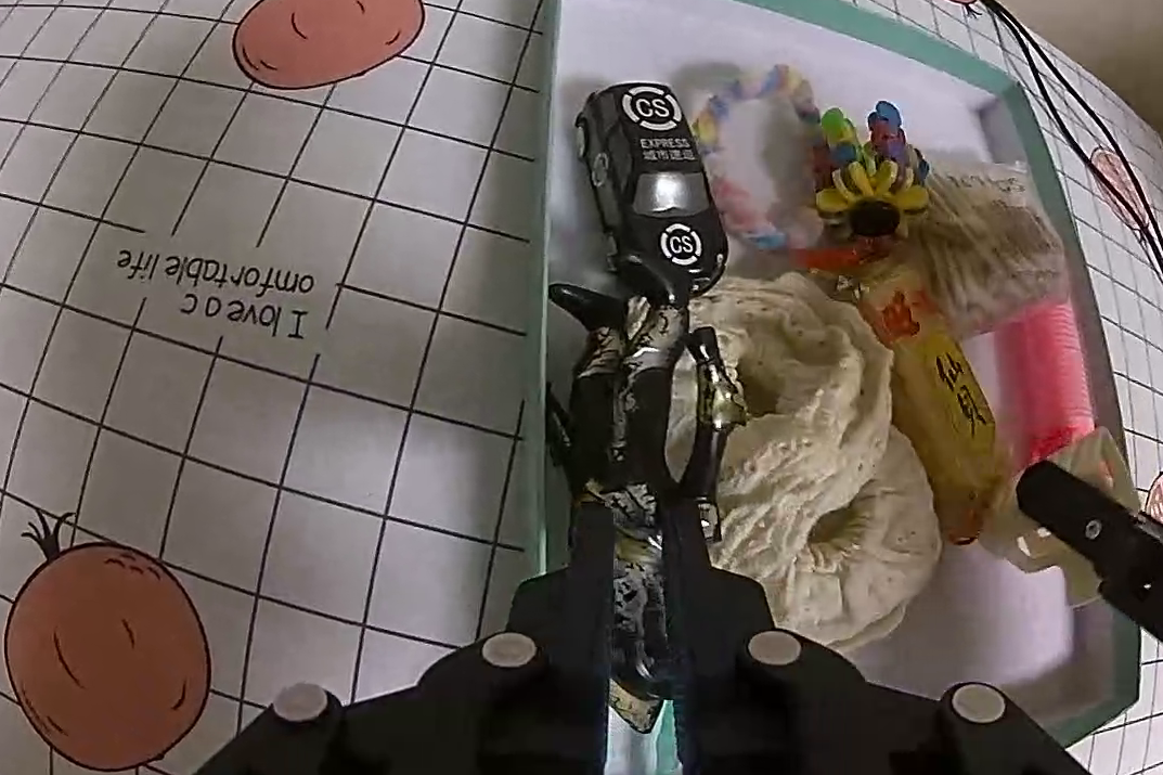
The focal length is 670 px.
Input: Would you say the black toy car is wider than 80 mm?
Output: No
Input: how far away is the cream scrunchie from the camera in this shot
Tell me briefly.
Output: 147 mm, roughly.
